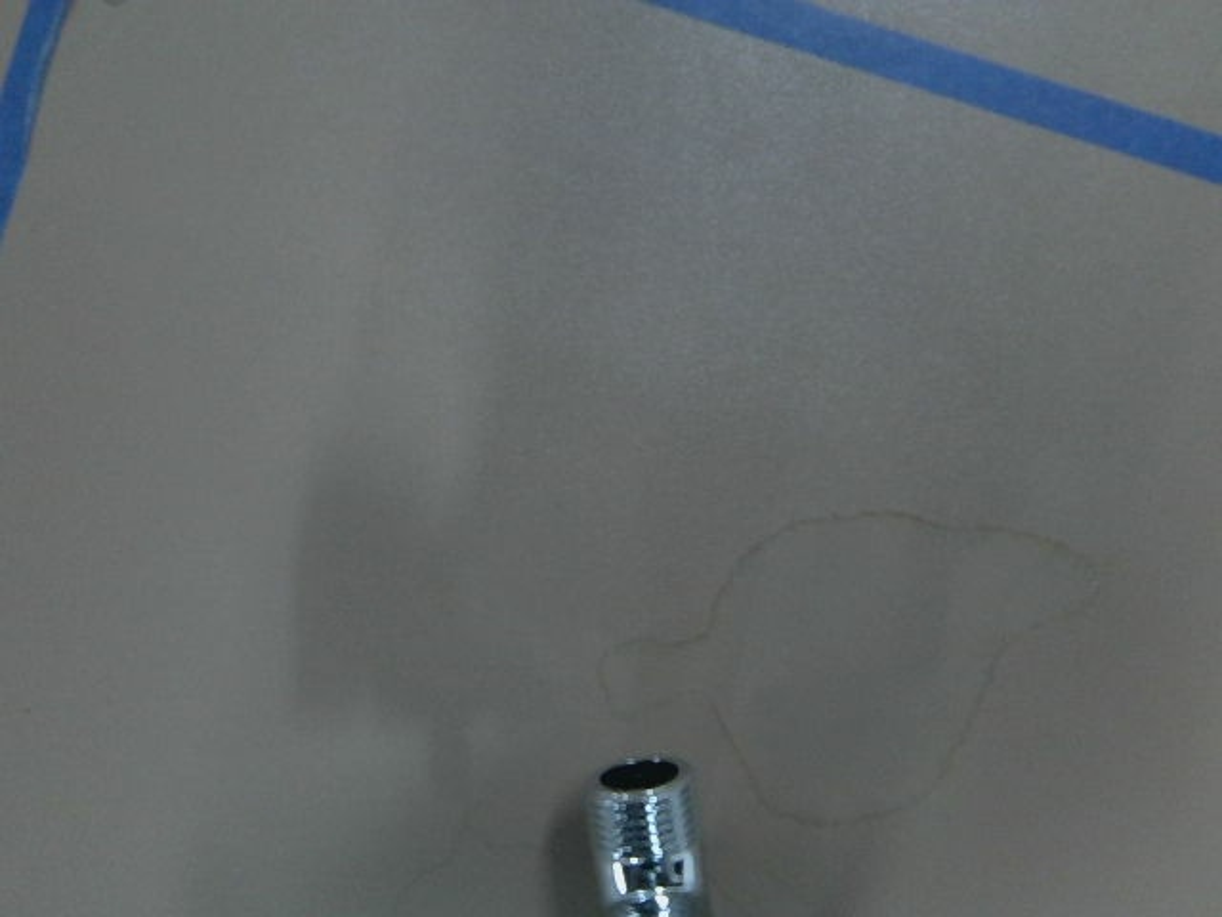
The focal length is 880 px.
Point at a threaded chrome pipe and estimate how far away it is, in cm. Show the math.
Location: (642, 801)
Endpoints: (593, 847), (697, 833)
Size in the image = √((697 - 593)² + (847 - 833)²) = 105 px
Real size ≈ 1.9 cm
Distance = focal length · real size / size in the image = 880 · 1.9 / 105 = 15.9 cm
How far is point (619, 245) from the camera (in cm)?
18.8
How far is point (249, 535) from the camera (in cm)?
18.9
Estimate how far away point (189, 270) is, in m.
0.188
